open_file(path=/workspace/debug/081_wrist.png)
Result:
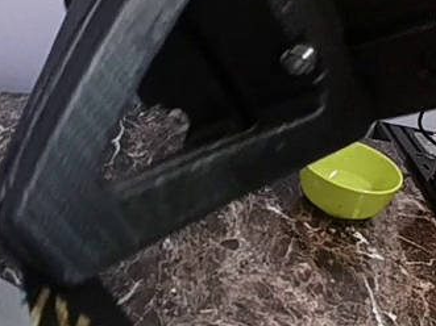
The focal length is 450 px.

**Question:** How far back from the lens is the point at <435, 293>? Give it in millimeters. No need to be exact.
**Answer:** 369 mm

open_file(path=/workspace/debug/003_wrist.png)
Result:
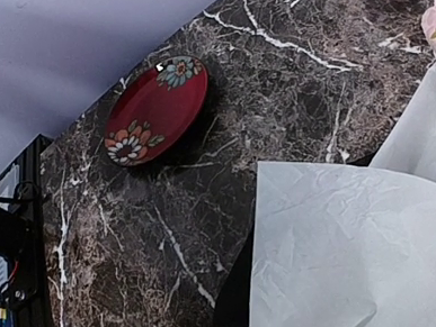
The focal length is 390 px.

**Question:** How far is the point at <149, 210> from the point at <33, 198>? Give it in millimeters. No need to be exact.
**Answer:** 253 mm

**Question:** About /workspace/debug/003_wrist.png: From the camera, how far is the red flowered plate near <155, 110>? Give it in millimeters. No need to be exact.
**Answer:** 462 mm

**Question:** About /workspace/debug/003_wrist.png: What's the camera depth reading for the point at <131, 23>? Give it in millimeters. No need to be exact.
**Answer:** 568 mm

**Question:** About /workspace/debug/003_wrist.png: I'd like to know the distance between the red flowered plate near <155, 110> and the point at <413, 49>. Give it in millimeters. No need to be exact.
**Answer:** 298 mm

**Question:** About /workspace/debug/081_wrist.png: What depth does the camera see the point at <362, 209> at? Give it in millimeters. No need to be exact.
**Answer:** 426 mm

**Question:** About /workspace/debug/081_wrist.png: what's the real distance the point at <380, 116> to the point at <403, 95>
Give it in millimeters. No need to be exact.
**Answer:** 8 mm

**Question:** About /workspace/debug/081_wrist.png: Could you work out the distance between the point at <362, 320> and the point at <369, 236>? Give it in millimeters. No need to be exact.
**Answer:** 120 mm

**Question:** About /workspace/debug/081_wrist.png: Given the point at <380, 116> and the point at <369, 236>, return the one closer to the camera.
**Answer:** The point at <380, 116>

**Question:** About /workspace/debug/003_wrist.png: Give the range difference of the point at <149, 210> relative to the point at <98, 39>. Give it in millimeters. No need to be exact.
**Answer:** -172 mm

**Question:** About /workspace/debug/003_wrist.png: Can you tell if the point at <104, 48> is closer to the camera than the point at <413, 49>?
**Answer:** No

